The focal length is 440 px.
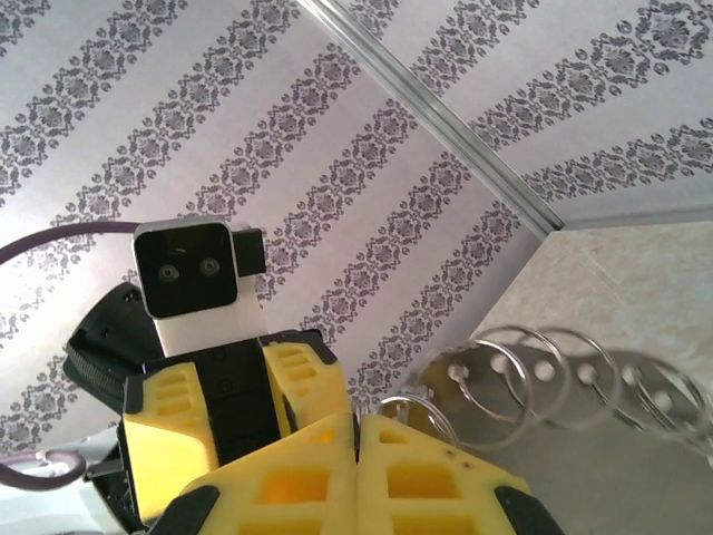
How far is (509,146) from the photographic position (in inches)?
28.57

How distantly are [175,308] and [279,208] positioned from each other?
1.840 ft

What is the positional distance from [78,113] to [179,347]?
2.135 ft

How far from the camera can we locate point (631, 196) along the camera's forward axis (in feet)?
2.011

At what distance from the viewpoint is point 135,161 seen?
0.698 metres

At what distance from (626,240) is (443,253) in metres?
0.297

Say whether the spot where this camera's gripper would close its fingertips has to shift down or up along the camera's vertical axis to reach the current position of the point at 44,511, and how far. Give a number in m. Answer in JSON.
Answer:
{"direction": "down", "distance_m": 0.133}

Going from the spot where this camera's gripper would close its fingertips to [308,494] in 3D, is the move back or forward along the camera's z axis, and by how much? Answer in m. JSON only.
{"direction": "back", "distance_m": 0.021}

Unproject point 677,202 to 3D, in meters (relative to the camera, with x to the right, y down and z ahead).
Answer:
(0.414, -0.090, 0.559)

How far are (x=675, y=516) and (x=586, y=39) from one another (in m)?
0.450

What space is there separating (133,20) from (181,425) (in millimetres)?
765

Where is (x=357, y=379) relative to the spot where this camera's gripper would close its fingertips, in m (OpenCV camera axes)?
(0.000, 0.157, 0.691)

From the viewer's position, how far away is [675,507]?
32.1 centimetres

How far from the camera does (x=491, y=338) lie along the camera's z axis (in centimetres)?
69.7

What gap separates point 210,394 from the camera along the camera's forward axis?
0.660 feet

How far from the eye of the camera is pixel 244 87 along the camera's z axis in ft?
2.367

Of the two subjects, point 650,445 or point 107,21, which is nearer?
point 650,445

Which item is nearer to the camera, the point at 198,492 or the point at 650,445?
the point at 198,492

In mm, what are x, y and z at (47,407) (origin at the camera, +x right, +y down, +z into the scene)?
(-497, 217, 696)

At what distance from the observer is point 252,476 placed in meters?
0.068

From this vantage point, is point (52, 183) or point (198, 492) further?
point (52, 183)

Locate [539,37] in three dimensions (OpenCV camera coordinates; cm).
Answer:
(21.1, -27.1, 50.1)

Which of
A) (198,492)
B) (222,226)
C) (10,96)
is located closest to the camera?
(198,492)

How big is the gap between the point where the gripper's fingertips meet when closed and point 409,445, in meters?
0.020

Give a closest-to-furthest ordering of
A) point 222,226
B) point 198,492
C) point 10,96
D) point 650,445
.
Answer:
point 198,492 → point 222,226 → point 650,445 → point 10,96

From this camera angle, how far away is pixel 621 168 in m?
0.582

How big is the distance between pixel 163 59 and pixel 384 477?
79.5 centimetres
